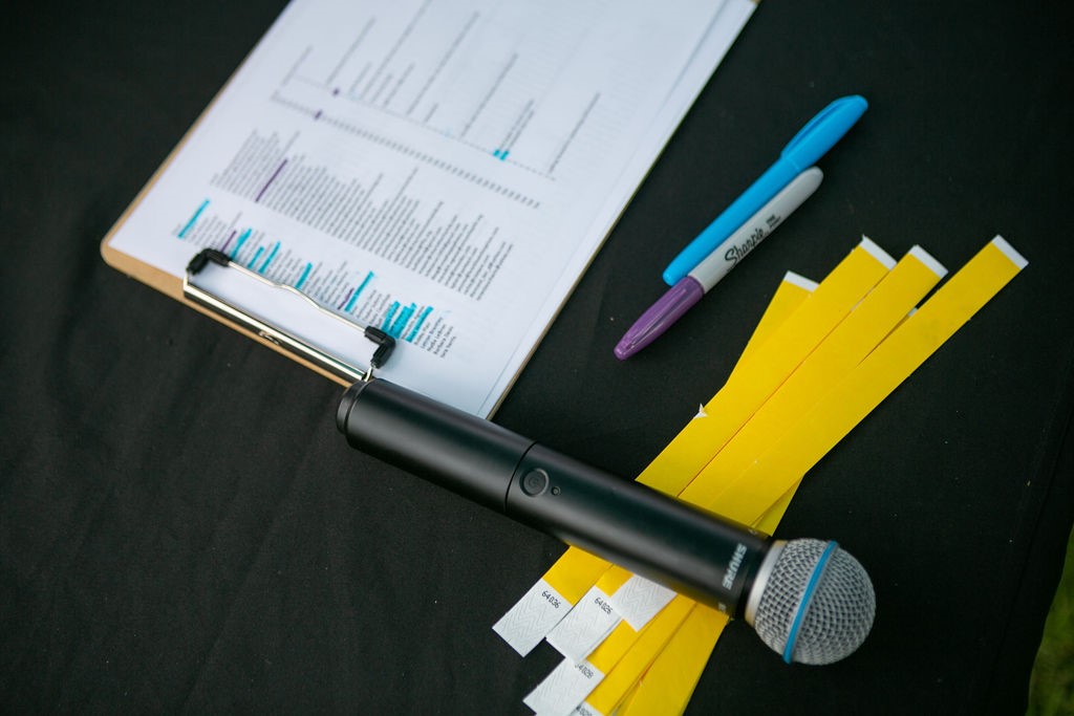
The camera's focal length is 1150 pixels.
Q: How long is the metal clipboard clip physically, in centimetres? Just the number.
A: 10.5
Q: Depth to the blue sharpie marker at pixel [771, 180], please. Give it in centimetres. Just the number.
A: 55.3
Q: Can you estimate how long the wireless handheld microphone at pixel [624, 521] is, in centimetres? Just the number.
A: 23.4
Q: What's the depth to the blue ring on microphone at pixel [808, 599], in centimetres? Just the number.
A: 43.8
